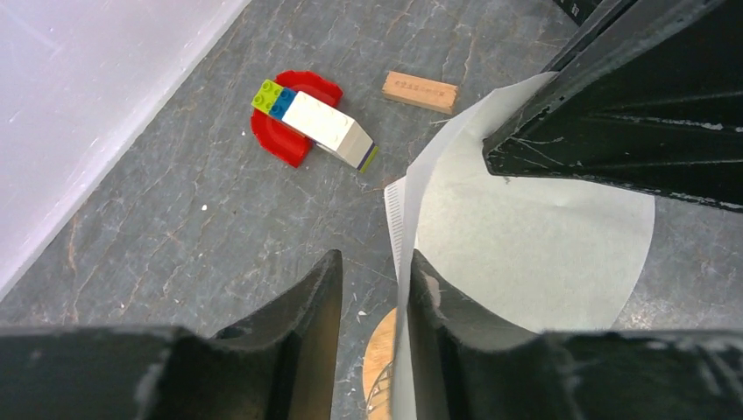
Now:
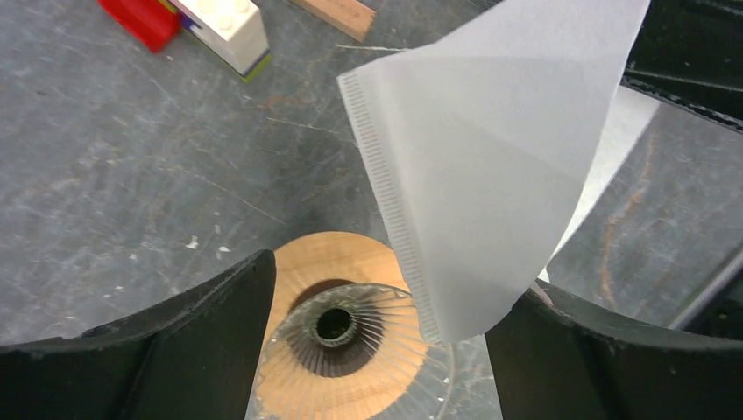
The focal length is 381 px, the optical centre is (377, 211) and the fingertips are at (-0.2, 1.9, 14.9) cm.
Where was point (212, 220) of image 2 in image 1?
[350, 289]
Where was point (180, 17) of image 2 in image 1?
[308, 139]
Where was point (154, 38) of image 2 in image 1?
[294, 157]
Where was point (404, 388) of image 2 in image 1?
out of view
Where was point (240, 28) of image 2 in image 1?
[344, 137]
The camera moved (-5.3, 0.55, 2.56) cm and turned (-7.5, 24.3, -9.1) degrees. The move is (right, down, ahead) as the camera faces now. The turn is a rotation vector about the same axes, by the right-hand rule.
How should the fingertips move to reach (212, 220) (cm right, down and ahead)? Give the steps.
In image 1: (350, 289)
Lens distortion: small
Corrected for the turn = (350, 289) rotated by (7.5, -24.3, 9.1) degrees = (164, 225)
Parallax in x = 164 - 212 = -48 px
Pixels from centre = 164 - 377 = -213 px
Depth = (focal length * move right - pixels from centre * move ahead) / parallax = (381 * (-5.3) - (-213) * 2.56) / (-48) = (-2019.3 - (-545.28)) / (-48) = -1474.02 / (-48) = 30.7 cm
Right of the camera = (x - centre x) * depth / focal length = (212 - 377) * 30.7 / 381 = -13.3 cm
Down from the camera = (y - centre y) * depth / focal length = (220 - 211) * 30.7 / 381 = 0.7 cm
Offset = (right, down, depth) - fingertips = (-13.3, 0.7, 30.7) - (-0.2, 1.9, 14.9) = (-13.1, -1.2, 15.8) cm
Between the fingers? no
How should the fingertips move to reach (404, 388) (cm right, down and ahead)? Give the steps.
In image 1: out of view, so can't triangulate
Depth by eye ~ 23.7 cm
Right of the camera = (x - centre x) * depth / focal length = (404 - 377) * 23.7 / 381 = 1.7 cm
Down from the camera = (y - centre y) * depth / focal length = (388 - 211) * 23.7 / 381 = 11.0 cm
Offset = (right, down, depth) - fingertips = (1.7, 11.0, 23.7) - (-0.2, 1.9, 14.9) = (1.9, 9.1, 8.8) cm
Between the fingers? no
